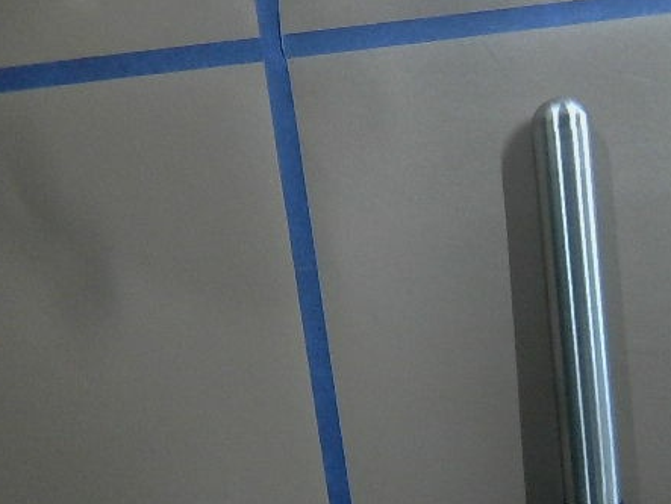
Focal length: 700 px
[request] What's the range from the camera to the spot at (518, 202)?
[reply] 30.2 cm
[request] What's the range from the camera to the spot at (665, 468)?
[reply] 31.1 cm
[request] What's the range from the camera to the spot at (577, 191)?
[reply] 28.4 cm
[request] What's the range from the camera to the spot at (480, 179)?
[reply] 30.1 cm
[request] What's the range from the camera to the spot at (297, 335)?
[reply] 30.7 cm
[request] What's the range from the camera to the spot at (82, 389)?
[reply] 30.9 cm
